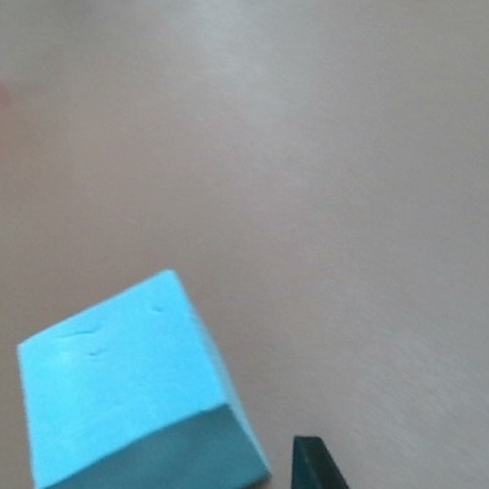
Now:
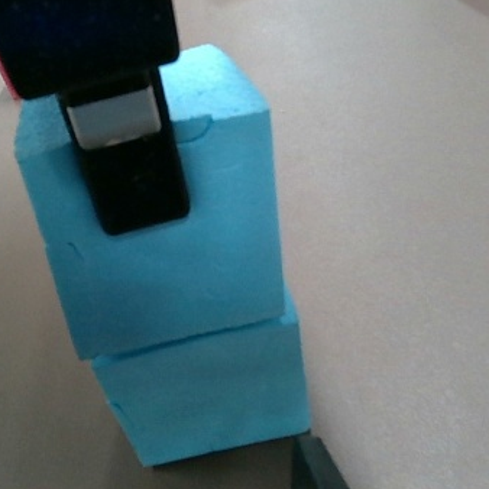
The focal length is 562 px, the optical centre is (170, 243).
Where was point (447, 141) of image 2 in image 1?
[367, 134]
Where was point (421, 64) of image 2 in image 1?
[332, 48]
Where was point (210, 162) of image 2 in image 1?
moved
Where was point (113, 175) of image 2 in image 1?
moved
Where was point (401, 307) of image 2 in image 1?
[344, 329]
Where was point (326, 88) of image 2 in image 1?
[242, 88]
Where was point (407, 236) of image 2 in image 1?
[340, 248]
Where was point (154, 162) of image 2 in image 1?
moved
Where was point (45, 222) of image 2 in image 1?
moved
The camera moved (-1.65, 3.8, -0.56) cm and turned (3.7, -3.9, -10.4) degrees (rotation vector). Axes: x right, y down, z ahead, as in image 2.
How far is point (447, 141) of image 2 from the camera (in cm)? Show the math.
Match in image 1: (367, 134)
Lens distortion: small
Without the rotation = (367, 134) rotated by (-3.7, 3.9, 10.4) degrees = (423, 210)
Parallax in y = 210 - 141 = 69 px
Pixels from centre = 210 - 243 = -33 px
Depth = (focal length × move down - pixels from centre × move ahead) / parallax = (562 × 3.8 - (-33) × (-0.56)) / 69 = (2135.6 - 18.48) / 69 = 2117.12 / 69 = 30.7 cm
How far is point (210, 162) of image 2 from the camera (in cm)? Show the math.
Match in image 1: it moved, so can't triangulate
Depth by eye ≈ 13.0 cm
